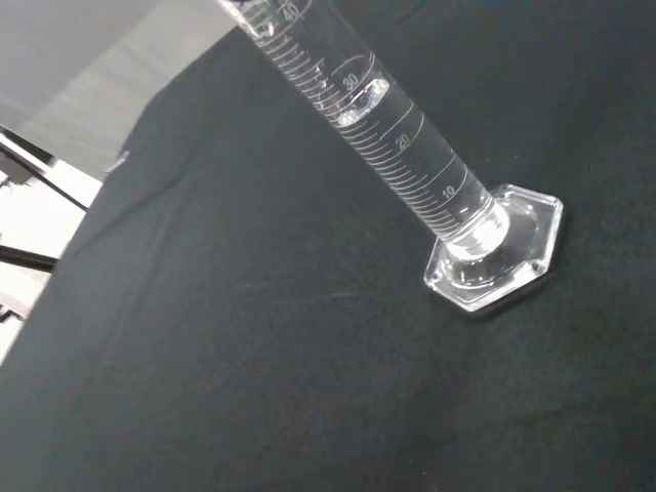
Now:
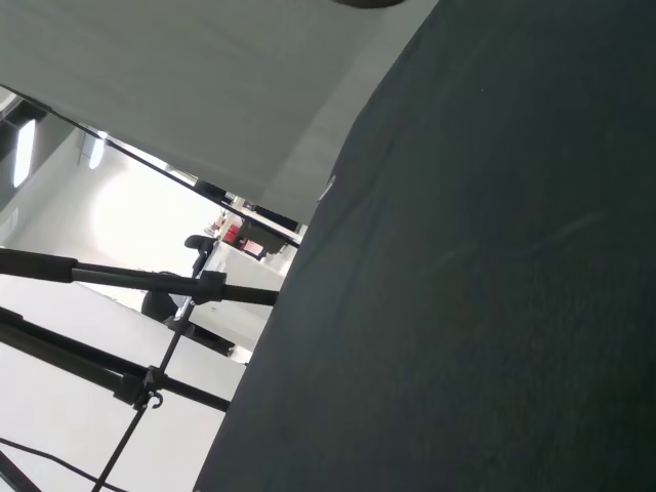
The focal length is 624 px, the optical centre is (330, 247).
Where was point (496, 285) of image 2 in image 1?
[276, 319]
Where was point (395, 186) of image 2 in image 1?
[197, 195]
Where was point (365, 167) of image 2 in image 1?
[165, 159]
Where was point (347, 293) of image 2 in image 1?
[144, 286]
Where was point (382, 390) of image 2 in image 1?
[177, 381]
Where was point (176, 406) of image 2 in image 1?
out of view
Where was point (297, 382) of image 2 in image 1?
[86, 359]
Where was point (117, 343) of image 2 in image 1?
out of view
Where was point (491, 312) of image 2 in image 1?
[270, 339]
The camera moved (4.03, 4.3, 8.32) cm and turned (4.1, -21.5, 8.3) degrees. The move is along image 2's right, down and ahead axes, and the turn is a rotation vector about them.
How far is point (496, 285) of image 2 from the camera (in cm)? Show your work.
Same point in image 1: (276, 319)
Lens distortion: small
Corrected for the turn = (276, 319) rotated by (-4.1, 21.5, -8.3) degrees = (531, 359)
Disparity in y = 359 − 285 = 74 px
Pixels from centre = 359 − 247 = 112 px
Depth = (focal length × move down − pixels from centre × move ahead) / disparity = (624 × 4.3 − 112 × 8.32) / 74 = (2683.2 − 931.84) / 74 = 1751.36 / 74 = 23.7 cm
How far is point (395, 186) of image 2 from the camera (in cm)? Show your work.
Same point in image 1: (197, 195)
Lens distortion: small
Corrected for the turn = (197, 195) rotated by (-4.1, 21.5, -8.3) degrees = (431, 243)
Disparity in y = 243 − 186 = 57 px
Pixels from centre = 243 − 247 = -4 px
Depth = (focal length × move down − pixels from centre × move ahead) / disparity = (624 × 4.3 − (-4) × 8.32) / 57 = (2683.2 − (-33.28)) / 57 = 2716.48 / 57 = 47.7 cm
